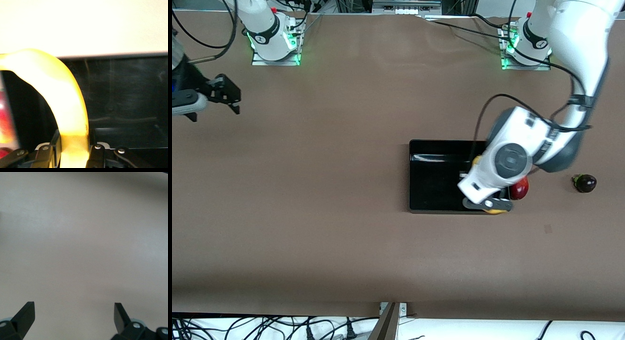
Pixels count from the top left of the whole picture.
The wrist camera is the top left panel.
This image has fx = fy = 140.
Quick one: the spot at (154, 96) or the curved yellow banana at (58, 101), which is farther out from the camera?
Answer: the spot at (154, 96)
Camera distance of the spot at (18, 120)? (Unit: millimeters)
Answer: 217 mm
What's nearer the camera in this picture, the spot at (8, 77) or the spot at (82, 30)?
Answer: the spot at (8, 77)
Estimate the real-world distance between the curved yellow banana at (58, 101) and the spot at (8, 77). (Unit: millimeters)
Answer: 117 mm
From the viewpoint of this shot, is the spot at (107, 36) under 330 mm away? True or false?
Answer: true
Estimate the true distance between the spot at (154, 96) and the spot at (82, 30). (Unit: millimeters)
Answer: 197 mm
